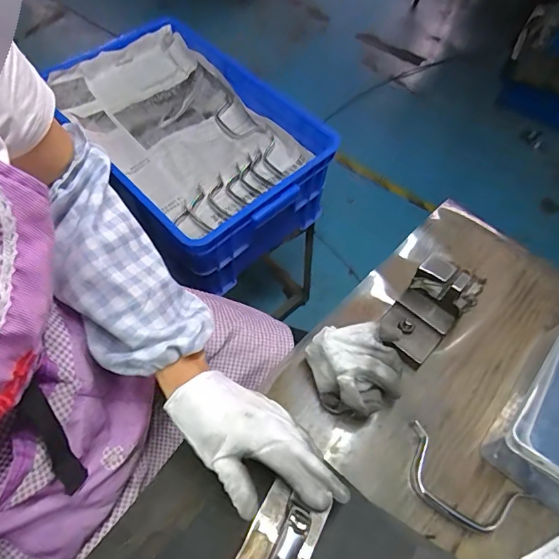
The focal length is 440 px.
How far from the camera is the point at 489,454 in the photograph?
0.436 metres

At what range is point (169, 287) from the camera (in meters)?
0.419

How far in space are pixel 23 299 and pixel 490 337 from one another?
465mm

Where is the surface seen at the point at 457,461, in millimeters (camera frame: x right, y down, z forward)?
(175, 178, 438)

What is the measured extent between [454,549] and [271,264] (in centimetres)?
106.7

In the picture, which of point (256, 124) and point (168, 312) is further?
point (256, 124)

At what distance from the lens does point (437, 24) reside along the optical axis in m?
2.117

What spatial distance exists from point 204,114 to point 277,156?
19.3 cm

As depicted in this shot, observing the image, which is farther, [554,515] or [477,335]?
[477,335]

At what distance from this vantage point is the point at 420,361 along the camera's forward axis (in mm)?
459

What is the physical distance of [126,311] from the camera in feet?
1.276

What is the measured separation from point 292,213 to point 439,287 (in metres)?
0.425

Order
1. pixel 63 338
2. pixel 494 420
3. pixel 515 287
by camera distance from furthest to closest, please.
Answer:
1. pixel 515 287
2. pixel 494 420
3. pixel 63 338

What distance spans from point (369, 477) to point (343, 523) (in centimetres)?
5.1

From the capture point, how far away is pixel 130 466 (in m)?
0.449

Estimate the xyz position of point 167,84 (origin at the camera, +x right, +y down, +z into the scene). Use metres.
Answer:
(-0.244, -0.426, 0.963)

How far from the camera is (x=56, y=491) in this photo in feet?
1.268

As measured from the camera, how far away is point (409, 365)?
0.475m

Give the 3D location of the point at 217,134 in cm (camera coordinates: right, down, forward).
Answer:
(-12.8, -29.9, 91.1)

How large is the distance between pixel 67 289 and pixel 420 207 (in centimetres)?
142.8

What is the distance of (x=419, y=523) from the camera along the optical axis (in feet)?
1.341

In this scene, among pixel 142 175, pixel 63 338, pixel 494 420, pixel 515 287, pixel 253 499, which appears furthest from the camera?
pixel 142 175
